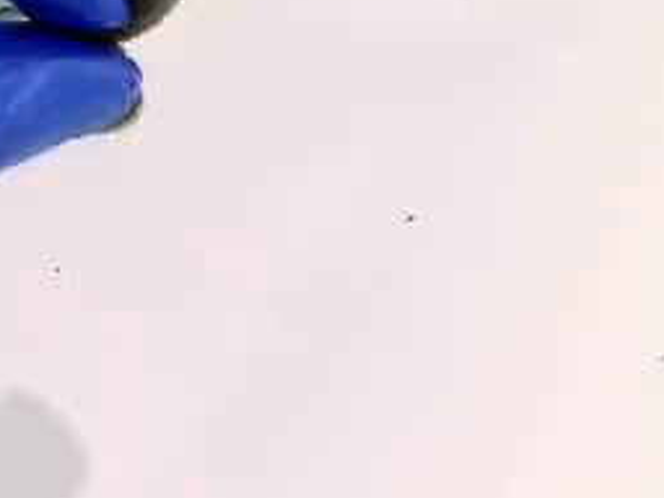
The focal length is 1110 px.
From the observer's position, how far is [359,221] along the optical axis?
0.174 metres

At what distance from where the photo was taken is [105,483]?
14.0 centimetres

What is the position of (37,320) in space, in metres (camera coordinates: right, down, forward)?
(-0.041, 0.011, 0.157)

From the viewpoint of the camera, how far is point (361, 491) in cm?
14.2

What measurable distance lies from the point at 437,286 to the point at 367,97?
4.7cm

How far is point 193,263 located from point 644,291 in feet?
0.213

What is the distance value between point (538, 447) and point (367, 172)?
56 mm

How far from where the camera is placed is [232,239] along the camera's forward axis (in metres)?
0.170

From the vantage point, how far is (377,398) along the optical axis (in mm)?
152

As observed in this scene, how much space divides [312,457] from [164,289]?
35 millimetres

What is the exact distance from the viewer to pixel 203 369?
6.02 inches

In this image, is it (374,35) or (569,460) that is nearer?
(569,460)

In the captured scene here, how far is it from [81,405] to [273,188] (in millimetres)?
50

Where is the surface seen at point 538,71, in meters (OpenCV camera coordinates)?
(0.037, -0.036, 0.203)

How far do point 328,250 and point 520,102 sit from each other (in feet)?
0.169

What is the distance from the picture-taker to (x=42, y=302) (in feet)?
0.522

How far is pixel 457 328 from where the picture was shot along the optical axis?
161 mm

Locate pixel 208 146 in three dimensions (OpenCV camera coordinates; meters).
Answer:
(-0.020, -0.019, 0.184)

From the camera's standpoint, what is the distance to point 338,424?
0.148 metres
